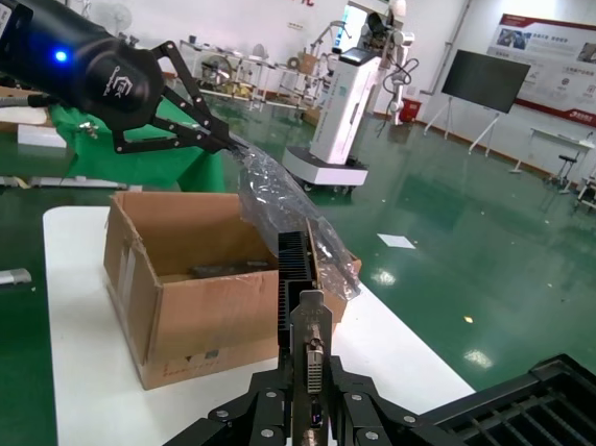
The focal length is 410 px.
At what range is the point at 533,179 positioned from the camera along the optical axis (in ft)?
21.73

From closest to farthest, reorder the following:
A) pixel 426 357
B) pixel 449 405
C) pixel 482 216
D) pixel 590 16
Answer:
pixel 449 405
pixel 426 357
pixel 482 216
pixel 590 16

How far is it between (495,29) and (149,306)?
8.05 metres

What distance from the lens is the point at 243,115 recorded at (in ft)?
18.29

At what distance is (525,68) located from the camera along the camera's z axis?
20.609 ft

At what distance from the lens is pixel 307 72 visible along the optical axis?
241.42 inches

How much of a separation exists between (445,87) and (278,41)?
315.9 cm

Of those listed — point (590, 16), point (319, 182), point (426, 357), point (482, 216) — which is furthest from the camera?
point (590, 16)

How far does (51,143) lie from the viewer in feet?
9.68

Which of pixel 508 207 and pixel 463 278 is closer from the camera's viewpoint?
pixel 463 278

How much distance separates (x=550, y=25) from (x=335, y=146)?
5.16 m

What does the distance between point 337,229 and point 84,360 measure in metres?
2.53

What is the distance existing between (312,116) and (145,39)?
257.4 cm

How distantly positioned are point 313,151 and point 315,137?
0.13 metres

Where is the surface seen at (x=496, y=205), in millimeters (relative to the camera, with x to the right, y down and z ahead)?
(2276, -199, 4731)

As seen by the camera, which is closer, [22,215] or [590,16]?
[22,215]

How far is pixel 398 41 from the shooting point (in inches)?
126.21

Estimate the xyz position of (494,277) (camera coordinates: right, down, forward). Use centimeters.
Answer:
(142.0, 39.6, 298.9)

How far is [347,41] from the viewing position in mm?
6600

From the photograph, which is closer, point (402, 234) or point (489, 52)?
point (402, 234)

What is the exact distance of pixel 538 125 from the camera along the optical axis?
21.382 feet

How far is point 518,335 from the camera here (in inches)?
93.15

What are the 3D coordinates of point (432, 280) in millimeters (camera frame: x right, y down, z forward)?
(866, 373, 2662)
